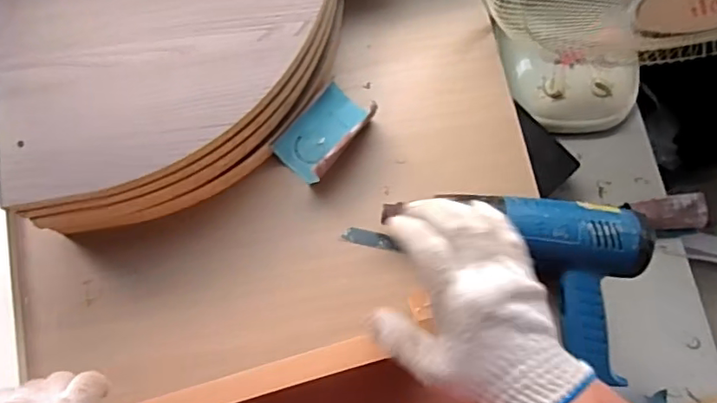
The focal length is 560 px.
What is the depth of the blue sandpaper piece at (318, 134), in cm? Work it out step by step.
Edges: (372, 103), (304, 183)
Real span ≈ 11.8 cm
Apparent span = √((372 - 304)² + (183 - 103)²) = 105 px
Distance from the camera = focal length · real span / apparent span = 560 · 11.8 / 105 = 62.9 cm
